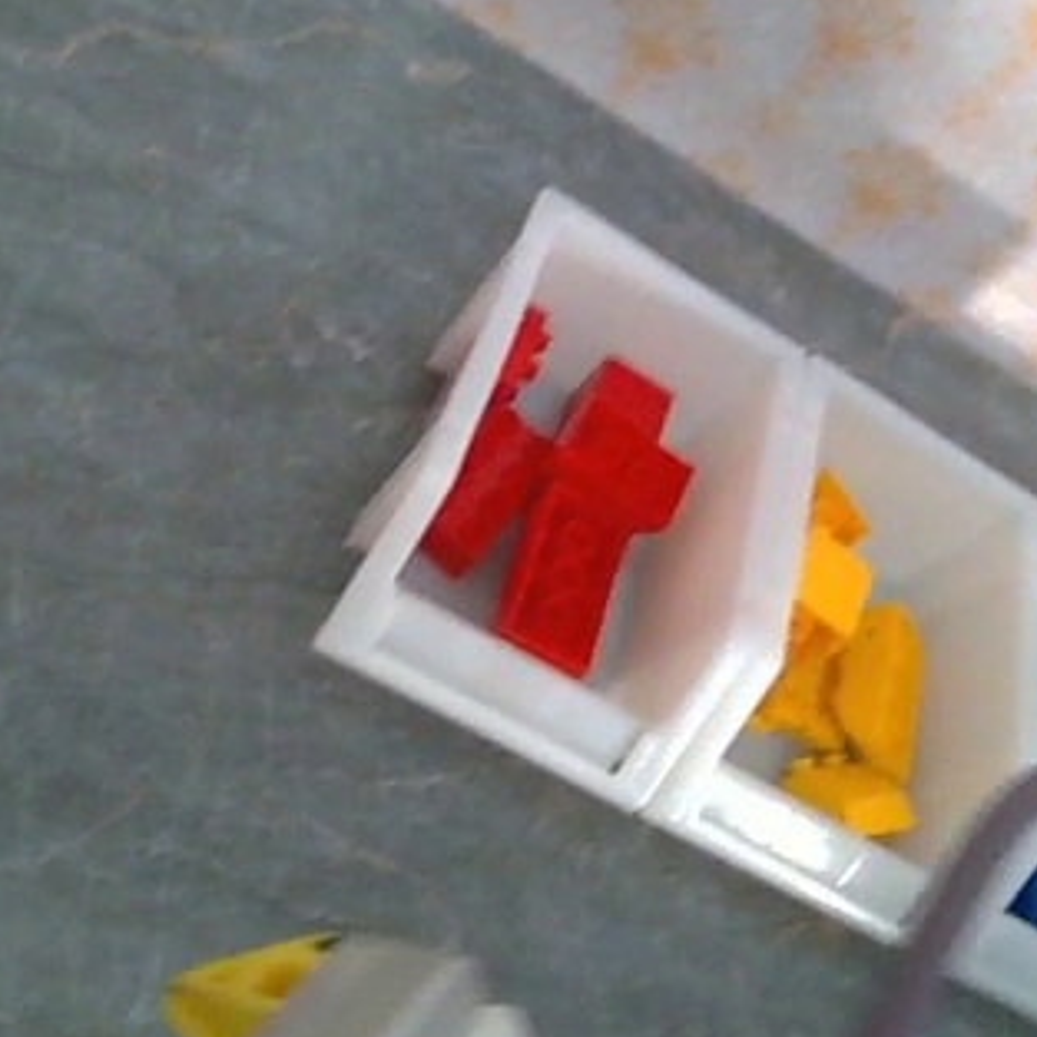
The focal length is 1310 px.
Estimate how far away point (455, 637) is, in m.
0.402
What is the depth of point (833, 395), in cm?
49.4
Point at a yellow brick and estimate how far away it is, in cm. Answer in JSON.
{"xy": [859, 796], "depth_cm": 46.6}
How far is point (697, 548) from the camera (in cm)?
46.6
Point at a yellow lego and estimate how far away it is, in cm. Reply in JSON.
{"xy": [879, 670], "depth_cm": 49.0}
